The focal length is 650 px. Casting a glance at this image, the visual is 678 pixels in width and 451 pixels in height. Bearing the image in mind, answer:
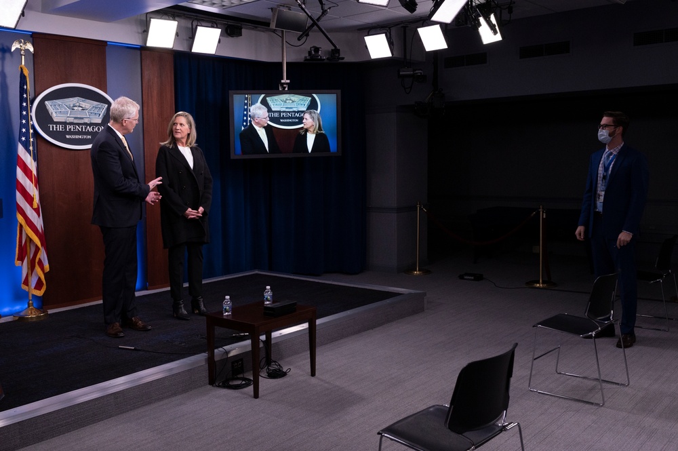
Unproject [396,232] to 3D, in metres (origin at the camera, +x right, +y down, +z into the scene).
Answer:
(0.74, 0.10, 8.40)

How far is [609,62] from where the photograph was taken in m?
6.78

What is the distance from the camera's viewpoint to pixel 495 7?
21.2 ft

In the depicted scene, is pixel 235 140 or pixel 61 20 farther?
pixel 235 140

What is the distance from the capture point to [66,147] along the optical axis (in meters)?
6.00

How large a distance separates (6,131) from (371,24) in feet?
13.3

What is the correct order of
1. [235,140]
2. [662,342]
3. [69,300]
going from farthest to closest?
[235,140] → [69,300] → [662,342]

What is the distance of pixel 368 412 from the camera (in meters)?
3.79

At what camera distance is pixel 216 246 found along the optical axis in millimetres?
7473

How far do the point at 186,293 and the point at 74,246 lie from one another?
3.70ft

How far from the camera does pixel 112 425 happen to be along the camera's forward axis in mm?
3609

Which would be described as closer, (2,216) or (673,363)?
(673,363)

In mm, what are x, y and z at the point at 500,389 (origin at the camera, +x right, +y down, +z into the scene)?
(617, 628, 2498)

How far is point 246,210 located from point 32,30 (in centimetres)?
308

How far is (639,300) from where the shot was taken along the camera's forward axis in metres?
6.67

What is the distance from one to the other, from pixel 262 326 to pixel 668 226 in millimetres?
7244

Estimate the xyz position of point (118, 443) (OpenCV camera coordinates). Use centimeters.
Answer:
(-114, 113, 338)

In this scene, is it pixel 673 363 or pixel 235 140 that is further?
pixel 235 140

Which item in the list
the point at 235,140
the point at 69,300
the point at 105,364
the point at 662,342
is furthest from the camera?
the point at 235,140

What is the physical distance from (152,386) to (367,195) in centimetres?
513

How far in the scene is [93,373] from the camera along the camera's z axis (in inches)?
158

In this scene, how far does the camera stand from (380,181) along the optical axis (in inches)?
335

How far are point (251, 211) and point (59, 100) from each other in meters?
2.66
